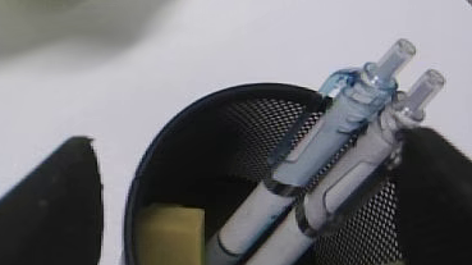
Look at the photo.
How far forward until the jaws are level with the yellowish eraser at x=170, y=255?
1.8 in in the pointing direction.

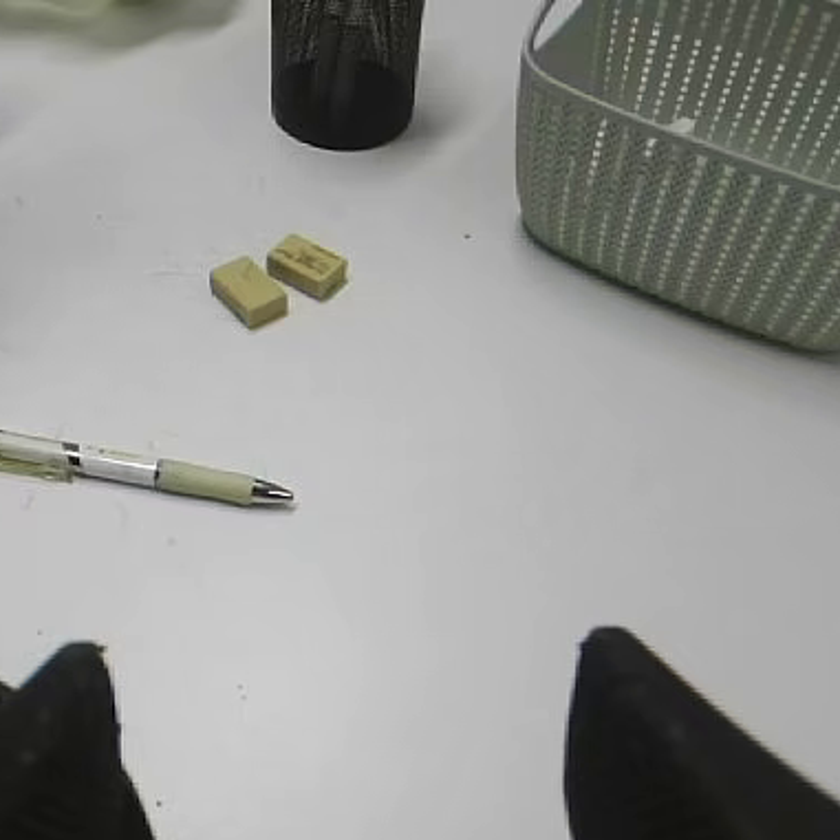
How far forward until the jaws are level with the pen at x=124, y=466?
11.7 in in the pointing direction.

